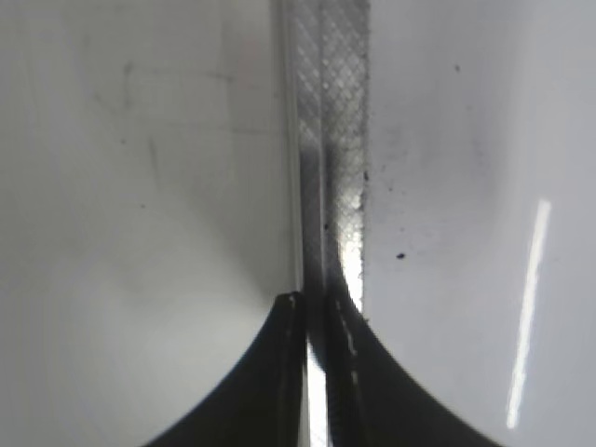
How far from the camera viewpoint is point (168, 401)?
0.438 feet

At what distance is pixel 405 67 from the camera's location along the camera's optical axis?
0.332 feet

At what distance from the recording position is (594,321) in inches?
5.73

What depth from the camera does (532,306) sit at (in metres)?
0.13

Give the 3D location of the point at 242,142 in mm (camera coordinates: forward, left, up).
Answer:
(104, 13, 15)

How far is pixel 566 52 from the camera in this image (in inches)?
4.40

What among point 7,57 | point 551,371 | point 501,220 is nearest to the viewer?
point 7,57

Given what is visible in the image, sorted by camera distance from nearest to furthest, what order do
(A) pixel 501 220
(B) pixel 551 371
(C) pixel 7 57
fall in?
(C) pixel 7 57 → (A) pixel 501 220 → (B) pixel 551 371

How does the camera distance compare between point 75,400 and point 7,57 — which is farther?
point 75,400

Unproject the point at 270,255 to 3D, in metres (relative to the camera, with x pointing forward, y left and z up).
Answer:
(0.119, 0.007, -0.012)

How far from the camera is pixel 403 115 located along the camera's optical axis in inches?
4.11

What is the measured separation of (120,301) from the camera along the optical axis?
0.12 metres

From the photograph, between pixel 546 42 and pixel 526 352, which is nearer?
pixel 546 42

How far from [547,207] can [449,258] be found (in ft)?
0.09

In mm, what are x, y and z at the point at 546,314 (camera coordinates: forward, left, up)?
(138, -74, -32)

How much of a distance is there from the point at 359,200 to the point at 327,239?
0.040 ft

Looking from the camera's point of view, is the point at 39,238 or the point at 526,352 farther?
the point at 526,352

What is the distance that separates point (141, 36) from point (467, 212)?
87 millimetres

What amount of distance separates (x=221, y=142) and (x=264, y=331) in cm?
4.4

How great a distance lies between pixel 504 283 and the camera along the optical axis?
130 mm

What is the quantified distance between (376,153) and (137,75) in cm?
5.6

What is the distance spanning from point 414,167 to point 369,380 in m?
0.05

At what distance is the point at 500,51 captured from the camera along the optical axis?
103 mm
